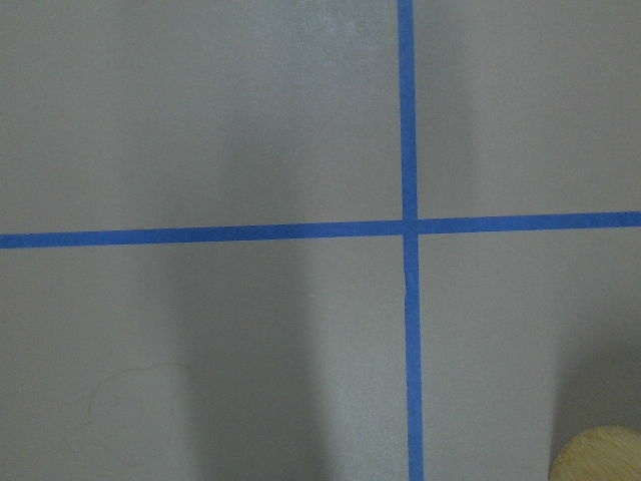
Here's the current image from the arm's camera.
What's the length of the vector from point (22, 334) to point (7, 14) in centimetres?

22.2

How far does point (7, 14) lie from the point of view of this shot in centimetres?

31.6

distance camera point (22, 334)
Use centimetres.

32.6

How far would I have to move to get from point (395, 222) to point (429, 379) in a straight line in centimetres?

10.7

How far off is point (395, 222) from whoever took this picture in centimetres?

30.5

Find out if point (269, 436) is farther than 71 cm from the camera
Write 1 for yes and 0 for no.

0

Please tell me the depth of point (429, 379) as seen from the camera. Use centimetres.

30.9

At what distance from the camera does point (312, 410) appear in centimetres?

31.5

